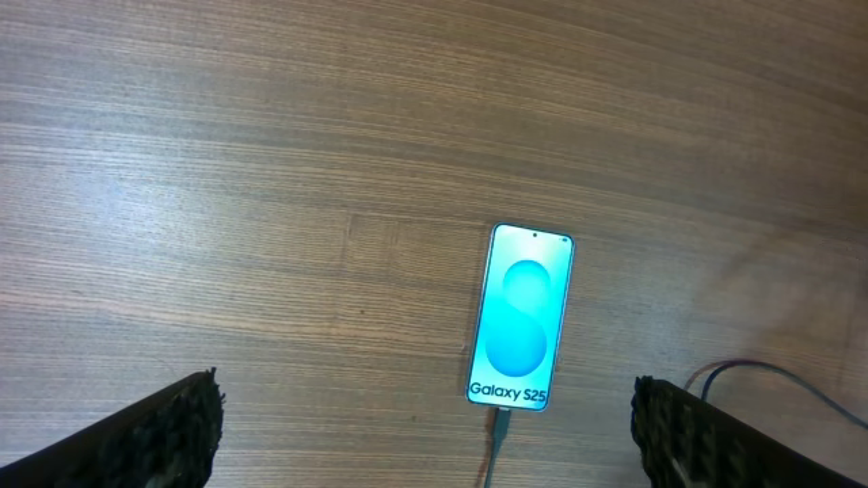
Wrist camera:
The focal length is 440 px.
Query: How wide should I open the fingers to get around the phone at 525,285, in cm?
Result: 6.8cm
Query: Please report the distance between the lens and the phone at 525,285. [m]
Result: 0.356m
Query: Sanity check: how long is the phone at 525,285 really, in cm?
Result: 14.5cm
